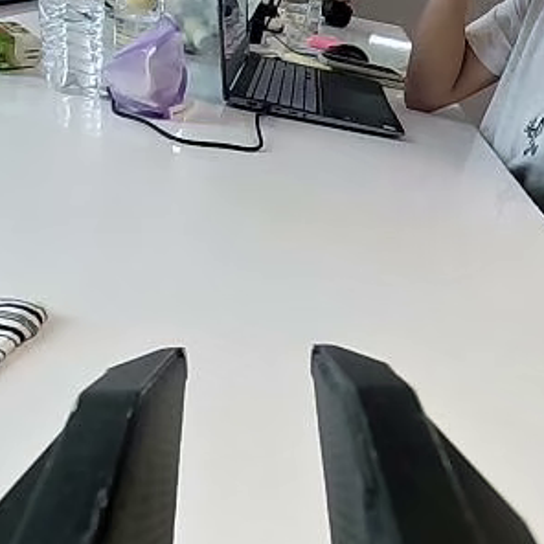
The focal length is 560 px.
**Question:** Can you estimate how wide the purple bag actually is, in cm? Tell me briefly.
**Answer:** The purple bag: about 9.5 cm.

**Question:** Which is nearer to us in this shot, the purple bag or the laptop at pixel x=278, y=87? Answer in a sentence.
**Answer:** It's the purple bag.

